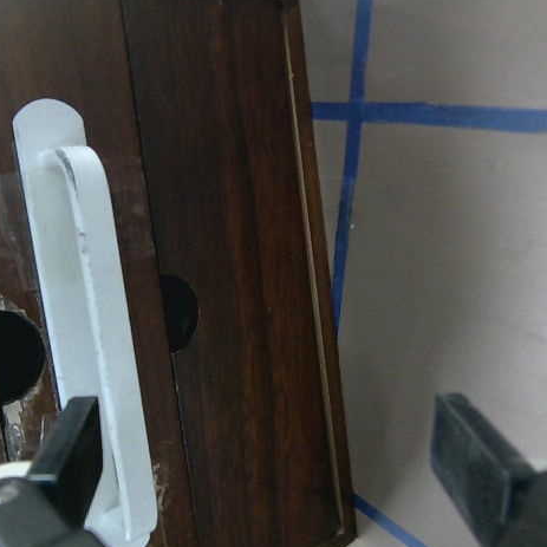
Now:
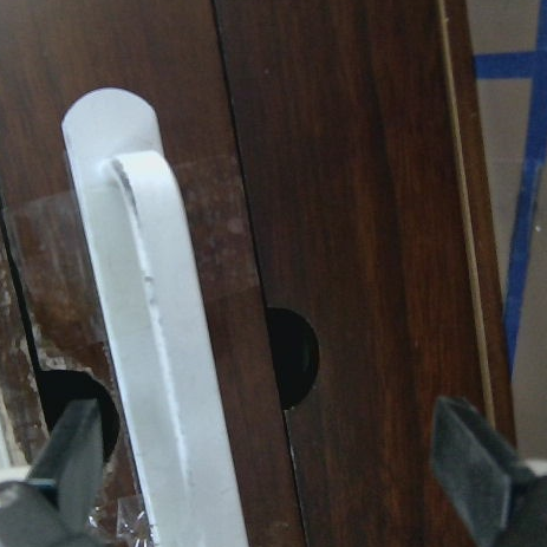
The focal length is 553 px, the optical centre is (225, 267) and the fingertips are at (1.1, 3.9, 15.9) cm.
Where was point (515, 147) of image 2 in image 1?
[337, 168]
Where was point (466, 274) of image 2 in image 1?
[305, 260]
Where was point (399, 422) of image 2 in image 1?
[257, 367]
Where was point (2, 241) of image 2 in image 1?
out of view
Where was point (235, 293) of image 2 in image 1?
[137, 261]
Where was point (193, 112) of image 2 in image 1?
[109, 123]
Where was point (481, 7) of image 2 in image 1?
[315, 69]
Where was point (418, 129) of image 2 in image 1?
[272, 151]
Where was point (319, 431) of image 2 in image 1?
[197, 371]
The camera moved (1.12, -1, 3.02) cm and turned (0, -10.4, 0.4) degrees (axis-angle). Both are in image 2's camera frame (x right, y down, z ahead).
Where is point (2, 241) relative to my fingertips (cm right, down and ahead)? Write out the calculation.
In image 1: out of view, so can't triangulate
Depth ≈ 16.4 cm
Right of the camera = (x - centre x) · depth / focal length = (2 - 225) · 16.4 / 553 = -6.6 cm
Down from the camera = (y - centre y) · depth / focal length = (241 - 267) · 16.4 / 553 = -0.8 cm
From the fingertips = (right, down, depth) - fingertips = (-6.6, -0.8, 16.4) - (1.1, 3.9, 15.9) = (-7.7, -4.7, 0.5) cm
Would the fingertips close on that exact spot? no
